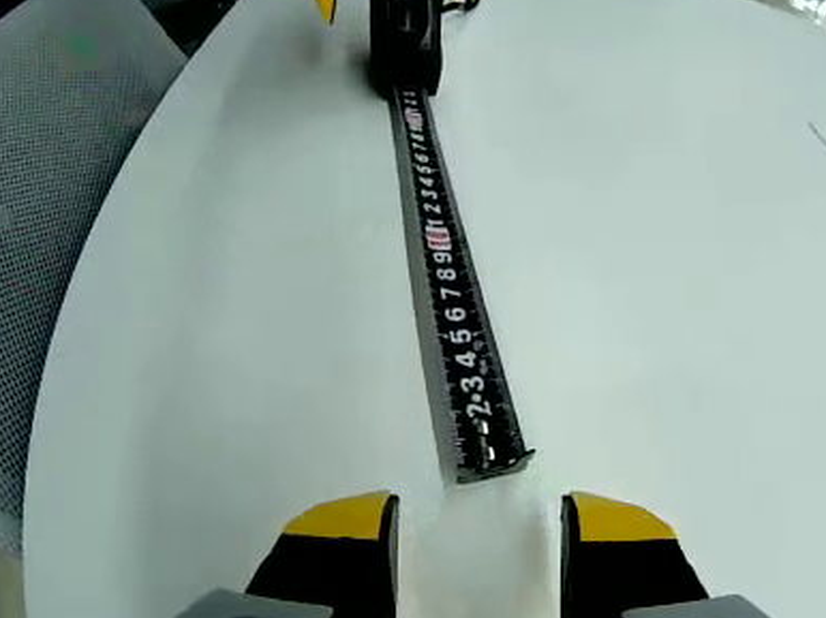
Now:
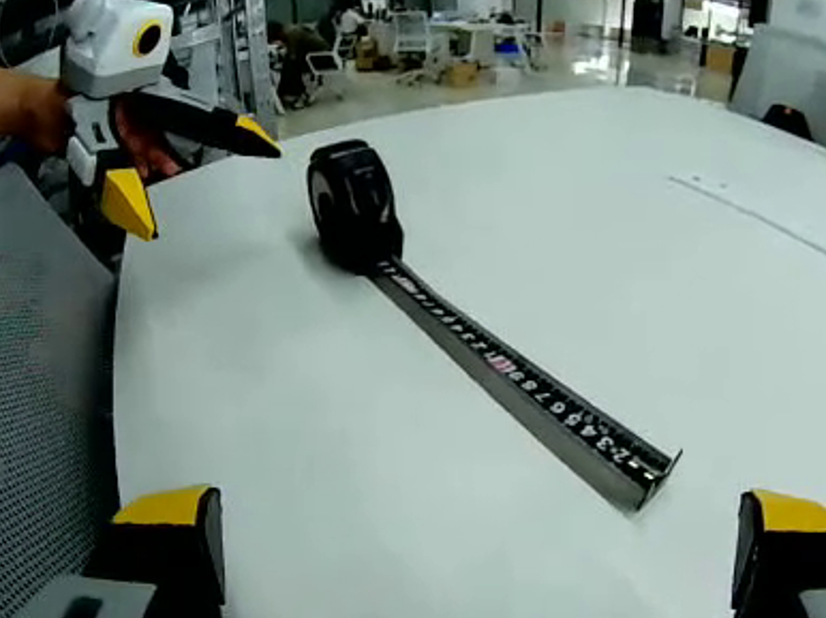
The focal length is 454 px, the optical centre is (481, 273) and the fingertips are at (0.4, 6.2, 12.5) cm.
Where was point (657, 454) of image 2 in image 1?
[516, 434]
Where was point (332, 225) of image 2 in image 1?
[379, 43]
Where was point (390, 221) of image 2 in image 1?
[432, 51]
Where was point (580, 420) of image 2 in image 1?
[469, 341]
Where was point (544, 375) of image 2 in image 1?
[470, 271]
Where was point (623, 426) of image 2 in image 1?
[506, 379]
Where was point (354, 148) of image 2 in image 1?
out of view
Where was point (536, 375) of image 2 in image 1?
[463, 265]
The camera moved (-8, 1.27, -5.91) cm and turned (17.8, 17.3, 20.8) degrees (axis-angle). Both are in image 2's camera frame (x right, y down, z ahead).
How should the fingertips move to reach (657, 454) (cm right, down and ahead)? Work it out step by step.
Same point in image 1: (516, 434)
Lens distortion: too large to triangulate
Depth by eye ≈ 17.9 cm
Right of the camera ≈ 7.8 cm
Down from the camera ≈ 8.0 cm
Offset = (right, down, depth) − fingertips = (7.8, 8.0, 17.9) − (0.4, 6.2, 12.5) = (7.4, 1.8, 5.4) cm
Between the fingers? no
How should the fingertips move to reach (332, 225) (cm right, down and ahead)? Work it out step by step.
Same point in image 1: (379, 43)
Lens distortion: too large to triangulate
Depth by eye ≈ 33.1 cm
Right of the camera ≈ -11.3 cm
Down from the camera ≈ -3.7 cm
Offset = (right, down, depth) − fingertips = (-11.3, -3.7, 33.1) − (0.4, 6.2, 12.5) = (-11.7, -9.9, 20.6) cm
Between the fingers? no
